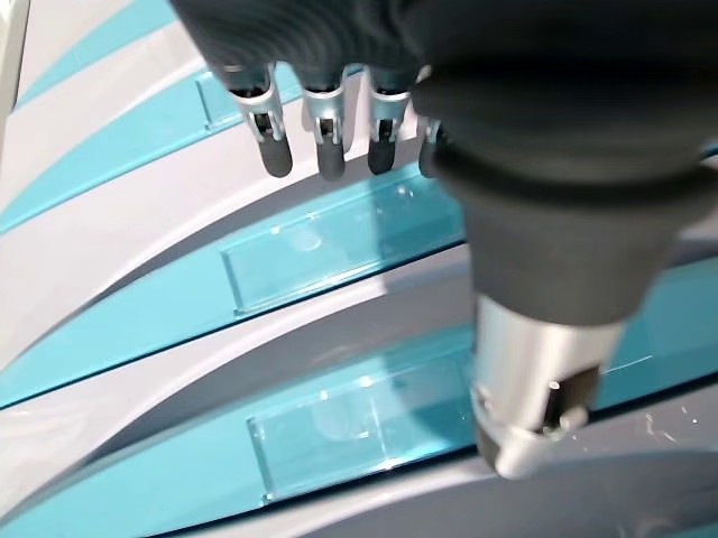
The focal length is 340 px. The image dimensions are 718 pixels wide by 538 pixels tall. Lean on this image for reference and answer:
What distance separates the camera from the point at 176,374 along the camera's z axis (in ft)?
0.629

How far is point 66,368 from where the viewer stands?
8.12 inches

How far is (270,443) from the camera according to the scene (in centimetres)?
16.0

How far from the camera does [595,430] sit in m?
0.145

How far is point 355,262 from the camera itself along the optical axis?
0.591 feet

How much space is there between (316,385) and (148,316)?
11.2cm

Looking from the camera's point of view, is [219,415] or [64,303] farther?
[64,303]

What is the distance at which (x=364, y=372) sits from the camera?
0.507ft

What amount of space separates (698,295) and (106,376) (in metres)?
0.292

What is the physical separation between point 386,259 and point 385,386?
0.209 feet

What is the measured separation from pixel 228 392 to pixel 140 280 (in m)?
0.085

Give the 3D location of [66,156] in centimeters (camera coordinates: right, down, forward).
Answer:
(-21.2, -10.3, 25.9)

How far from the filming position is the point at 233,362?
18.7 centimetres

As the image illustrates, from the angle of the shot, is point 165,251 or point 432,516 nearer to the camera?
point 432,516

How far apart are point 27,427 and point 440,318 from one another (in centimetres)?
24.8

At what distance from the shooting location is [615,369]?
0.481 feet

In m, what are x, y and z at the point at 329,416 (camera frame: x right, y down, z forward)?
(-0.011, 0.054, 0.156)

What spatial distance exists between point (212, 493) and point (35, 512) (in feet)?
0.348

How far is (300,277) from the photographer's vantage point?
0.185 metres

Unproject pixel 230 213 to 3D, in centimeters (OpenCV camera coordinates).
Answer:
(-7.8, -5.2, 21.9)

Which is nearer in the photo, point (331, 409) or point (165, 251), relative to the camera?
point (331, 409)
